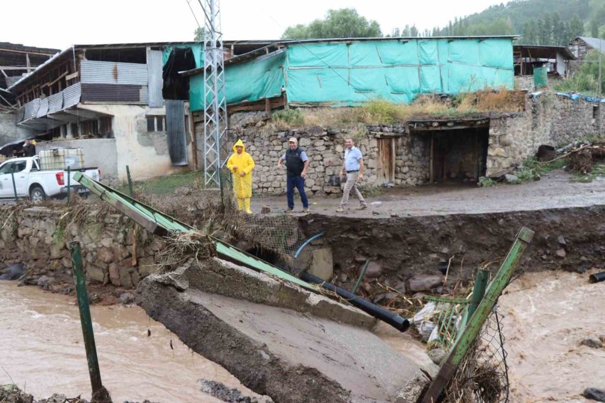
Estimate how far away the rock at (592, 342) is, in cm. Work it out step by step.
Edge pixels: (579, 341), (603, 346)
Real span ~ 34.0 cm
Apparent span = sqrt((603 - 579)**2 + (346 - 341)**2) = 25 px
Focal length ~ 480 px
Depth = focal length * real span / apparent span = 480 * 34.0 / 25 = 652.8 cm
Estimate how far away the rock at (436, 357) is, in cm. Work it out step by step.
Edge pixels: (427, 350), (442, 362)
Real span ~ 21.8 cm
Apparent span = sqrt((442 - 427)**2 + (362 - 350)**2) = 19 px
Depth = focal length * real span / apparent span = 480 * 21.8 / 19 = 550.7 cm
